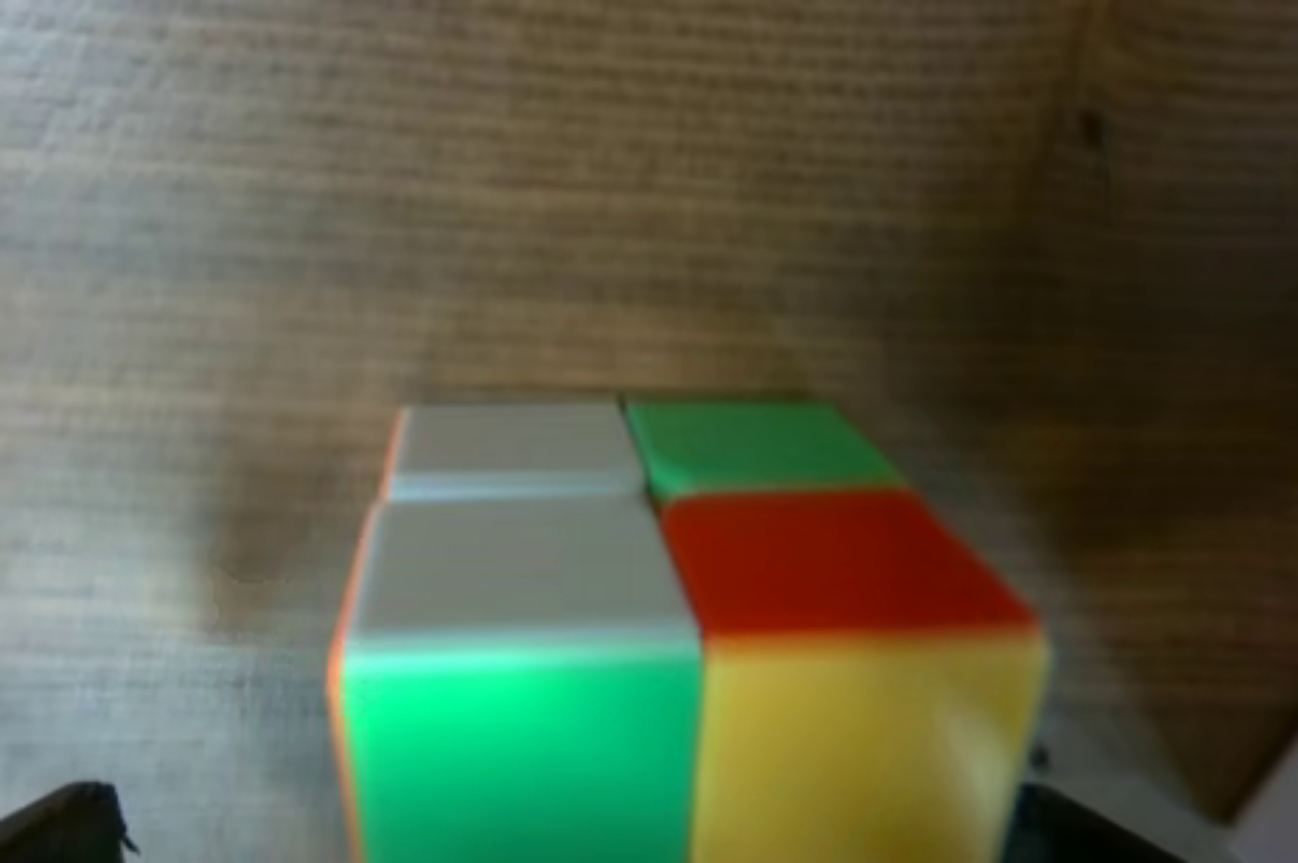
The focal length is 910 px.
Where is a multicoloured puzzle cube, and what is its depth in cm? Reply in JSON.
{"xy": [685, 671], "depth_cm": 5.9}
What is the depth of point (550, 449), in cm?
8.9
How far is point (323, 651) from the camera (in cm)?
11.4
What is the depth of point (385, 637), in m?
0.059
